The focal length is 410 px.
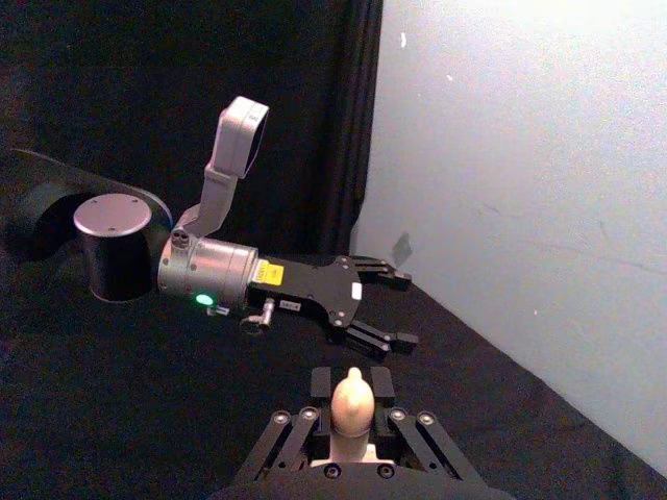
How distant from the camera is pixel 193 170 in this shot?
900 millimetres

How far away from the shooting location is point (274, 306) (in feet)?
1.166

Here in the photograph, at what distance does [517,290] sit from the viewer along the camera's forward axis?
556mm

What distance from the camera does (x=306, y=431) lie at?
123mm

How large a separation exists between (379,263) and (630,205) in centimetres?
26.8

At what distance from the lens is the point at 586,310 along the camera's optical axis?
1.521 ft

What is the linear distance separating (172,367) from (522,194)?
19.11 inches

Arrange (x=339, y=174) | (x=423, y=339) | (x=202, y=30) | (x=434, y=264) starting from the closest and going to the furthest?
(x=423, y=339) → (x=434, y=264) → (x=202, y=30) → (x=339, y=174)

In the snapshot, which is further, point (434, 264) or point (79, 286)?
point (434, 264)

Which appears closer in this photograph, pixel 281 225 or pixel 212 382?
pixel 212 382

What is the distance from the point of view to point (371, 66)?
36.29 inches

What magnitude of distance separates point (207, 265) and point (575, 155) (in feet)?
1.409

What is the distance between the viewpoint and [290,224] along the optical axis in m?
1.015

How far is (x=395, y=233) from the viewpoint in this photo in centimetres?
85.2

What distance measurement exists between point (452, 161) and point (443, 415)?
41.9 centimetres

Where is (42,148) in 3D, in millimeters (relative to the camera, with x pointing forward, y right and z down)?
(788, -560, -198)

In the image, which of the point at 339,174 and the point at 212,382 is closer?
the point at 212,382

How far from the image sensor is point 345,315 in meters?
0.340

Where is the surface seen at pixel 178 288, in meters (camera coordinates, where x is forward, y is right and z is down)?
(0.344, -0.128, 0.032)

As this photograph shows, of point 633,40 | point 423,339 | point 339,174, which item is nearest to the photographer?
point 633,40

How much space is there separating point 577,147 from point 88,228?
20.22 inches

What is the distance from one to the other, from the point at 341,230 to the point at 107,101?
566mm

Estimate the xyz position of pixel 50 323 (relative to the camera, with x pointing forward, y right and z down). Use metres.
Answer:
(0.489, -0.338, 0.088)
